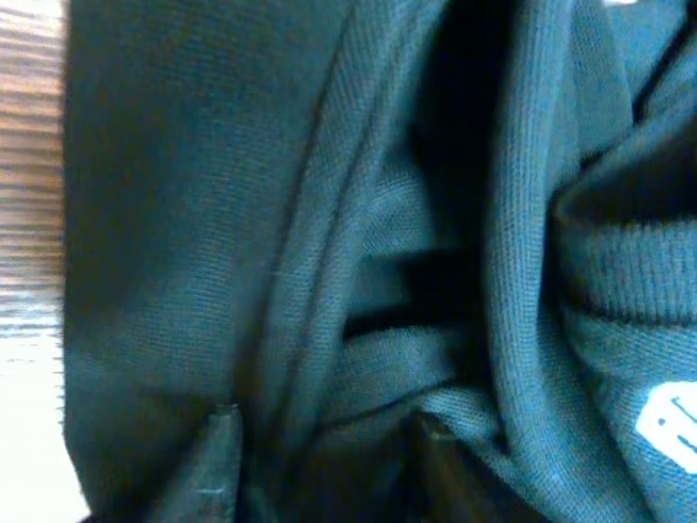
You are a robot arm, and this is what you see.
| sensor-to-spot at pixel (386, 127) distance | 8.2 cm |
| depth reading for the spot at pixel (15, 90) | 8.8 cm |
| sensor-to-spot at pixel (649, 77) distance | 12.6 cm |
| range to the spot at pixel (222, 173) | 8.8 cm |
| depth reading for the spot at pixel (530, 227) | 8.4 cm |
